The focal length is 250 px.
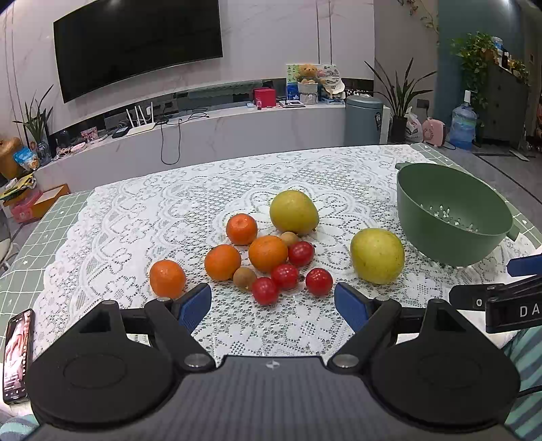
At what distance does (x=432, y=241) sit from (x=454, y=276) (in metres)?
0.070

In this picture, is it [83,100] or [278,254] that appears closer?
[278,254]

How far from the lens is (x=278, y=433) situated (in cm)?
3.7

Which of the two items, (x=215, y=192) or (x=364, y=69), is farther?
(x=364, y=69)

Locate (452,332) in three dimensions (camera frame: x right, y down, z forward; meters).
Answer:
(0.059, 0.035, 0.062)

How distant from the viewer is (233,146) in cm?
159.9

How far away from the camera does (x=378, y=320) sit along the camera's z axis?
8.1 cm

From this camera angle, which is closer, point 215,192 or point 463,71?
point 215,192

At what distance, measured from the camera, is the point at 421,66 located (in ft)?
5.425

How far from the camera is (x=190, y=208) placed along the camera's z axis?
0.442 metres

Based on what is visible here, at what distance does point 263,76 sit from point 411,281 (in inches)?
69.05

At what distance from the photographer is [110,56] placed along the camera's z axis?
3.749 ft

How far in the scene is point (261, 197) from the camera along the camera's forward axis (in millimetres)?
456

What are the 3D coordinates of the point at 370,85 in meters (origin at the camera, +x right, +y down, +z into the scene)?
(0.816, -1.174, 1.752)

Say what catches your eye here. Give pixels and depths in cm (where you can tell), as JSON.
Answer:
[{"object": "empty green colander", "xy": [451, 217]}, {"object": "phone", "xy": [17, 353]}, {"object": "bin", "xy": [364, 119], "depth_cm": 141.7}, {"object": "water bottle", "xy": [462, 126]}]

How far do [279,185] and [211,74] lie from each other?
147.5cm

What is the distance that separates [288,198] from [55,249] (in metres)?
0.464

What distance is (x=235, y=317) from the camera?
0.264 meters
